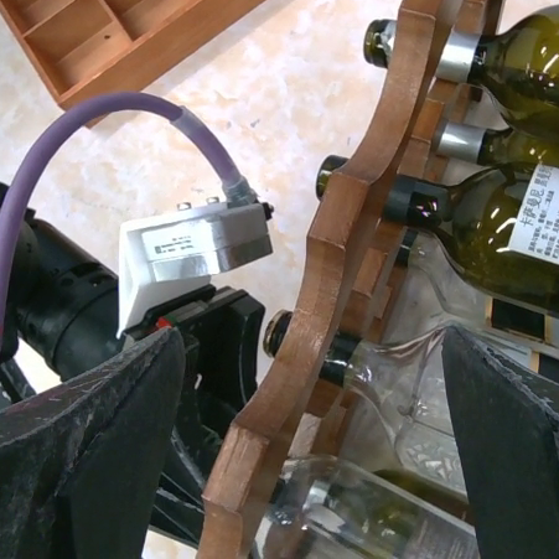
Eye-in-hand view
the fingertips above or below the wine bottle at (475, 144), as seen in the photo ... below
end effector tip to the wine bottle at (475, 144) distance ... 30.7 cm
